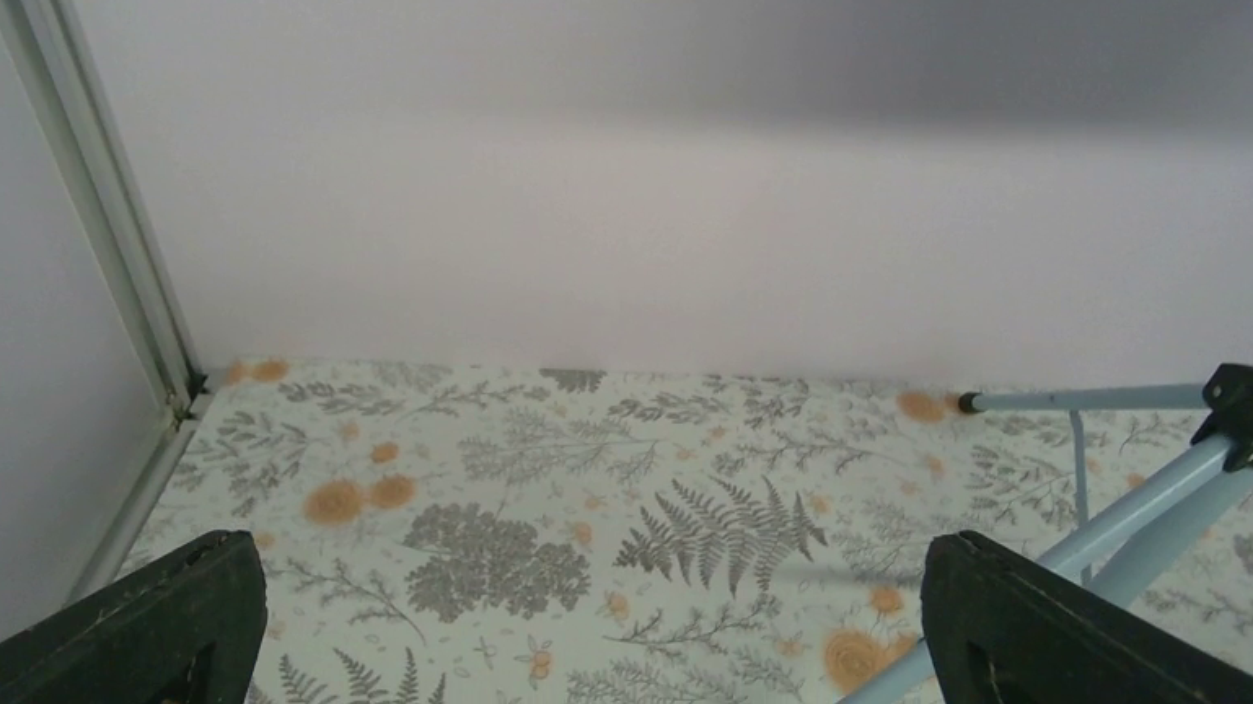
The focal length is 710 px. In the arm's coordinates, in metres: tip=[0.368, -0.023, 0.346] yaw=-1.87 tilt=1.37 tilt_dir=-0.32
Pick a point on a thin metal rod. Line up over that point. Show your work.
Thin metal rod: at (1170, 396)
Spot straight below the gripper: below the picture
Gap right in the picture: about 0.314 m
Gap up in the picture: about 0.214 m
Picture right, in the arm's axes = (cos(yaw), sin(yaw)) = (cos(-1.87), sin(-1.87)) = (-0.295, -0.956)
Picture up, in the arm's axes = (-sin(yaw), cos(yaw)) = (0.956, -0.295)
Move = gap right * picture right + gap up * picture up = 0.314 * (-0.295, -0.956) + 0.214 * (0.956, -0.295) = (0.112, -0.363) m
New position = tip + move = (0.368, -0.023) + (0.112, -0.363) = (0.480, -0.386) m
Length of the move = sqrt(0.112^2 + (-0.363)^2) = 0.380 m
Lined up to begin with (within 0.02 m)? 0.380 >= 0.02, so no
